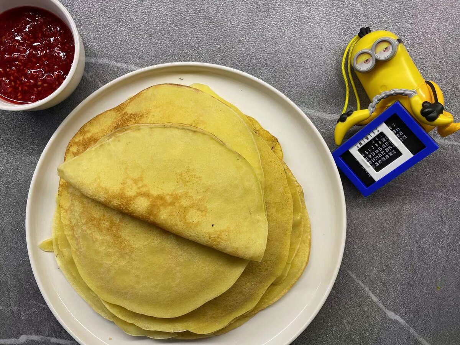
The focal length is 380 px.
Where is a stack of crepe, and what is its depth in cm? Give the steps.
Location: (179, 214)
Endpoints: (68, 145), (291, 286)
Size in the image = √((291 − 68)² + (286 − 145)²) = 264 px
True size ≈ 20.4 cm
Distance = focal length × true size / size in the image = 380 × 20.4 / 264 = 29.4 cm
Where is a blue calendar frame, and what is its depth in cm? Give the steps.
Location: (398, 168)
Endpoints: (344, 173), (421, 127)
Size in the image = √((421 − 344)² + (173 − 127)²) = 90 px
True size ≈ 7.9 cm
Distance = focal length × true size / size in the image = 380 × 7.9 / 90 = 33.4 cm
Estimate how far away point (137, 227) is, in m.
0.289
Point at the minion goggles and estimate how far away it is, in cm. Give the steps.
Location: (375, 54)
Endpoints: (353, 67), (400, 39)
Size in the image = √((400 − 353)² + (67 − 39)²) = 55 px
True size ≈ 4.9 cm
Distance = focal length × true size / size in the image = 380 × 4.9 / 55 = 33.9 cm
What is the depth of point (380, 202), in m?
0.373
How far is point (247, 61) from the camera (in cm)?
37.0
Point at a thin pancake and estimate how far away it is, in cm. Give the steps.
Location: (177, 184)
Endpoints: (66, 160), (265, 217)
Size in the image = √((265 − 66)² + (217 − 160)²) = 207 px
True size ≈ 15.2 cm
Distance = focal length × true size / size in the image = 380 × 15.2 / 207 = 27.9 cm
